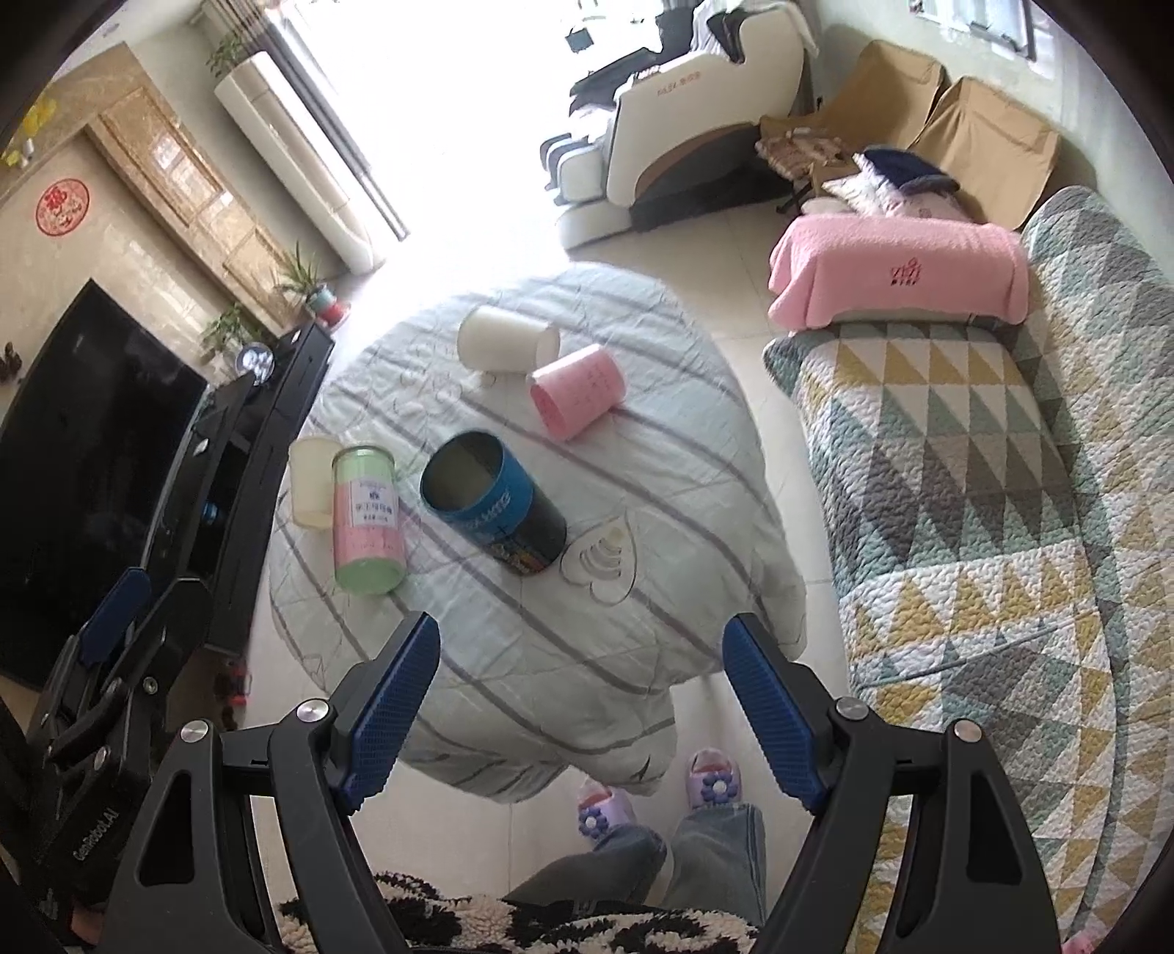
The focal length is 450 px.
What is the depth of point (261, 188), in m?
1.641
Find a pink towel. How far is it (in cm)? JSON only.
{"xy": [833, 263], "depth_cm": 63.6}
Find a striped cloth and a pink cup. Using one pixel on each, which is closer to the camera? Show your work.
Striped cloth: at (560, 667), depth: about 31.6 cm
Pink cup: at (577, 389), depth: about 36.1 cm
Comparison: 31.6 < 36.1
Closer: striped cloth
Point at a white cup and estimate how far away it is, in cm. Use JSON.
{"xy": [495, 339], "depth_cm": 41.8}
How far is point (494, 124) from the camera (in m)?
2.185
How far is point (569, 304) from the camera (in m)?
0.486
